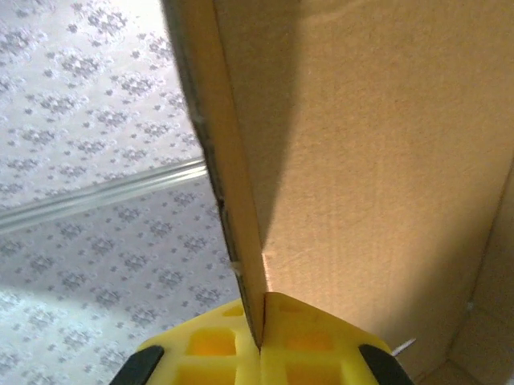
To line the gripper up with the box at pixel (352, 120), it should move 27 millimeters right and 52 millimeters up.
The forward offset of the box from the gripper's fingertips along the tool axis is 24 millimeters.
